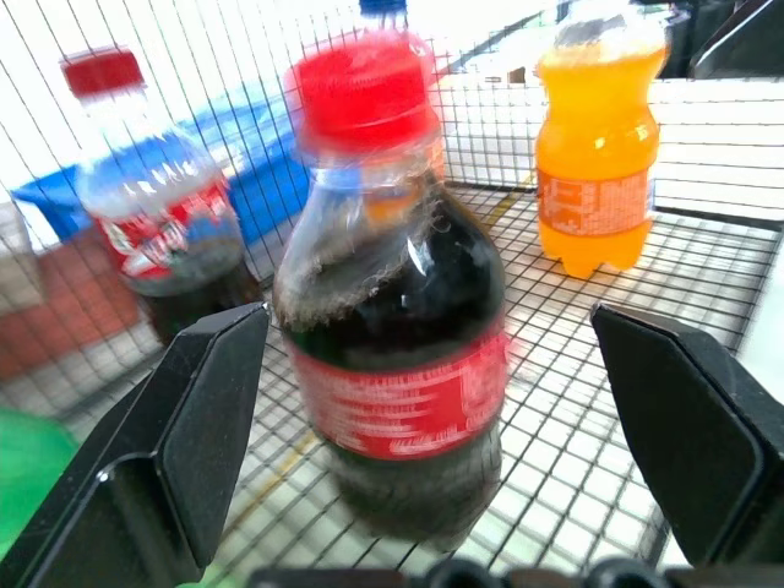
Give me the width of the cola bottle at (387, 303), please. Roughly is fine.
6 cm
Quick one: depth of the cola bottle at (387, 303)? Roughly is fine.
11 cm
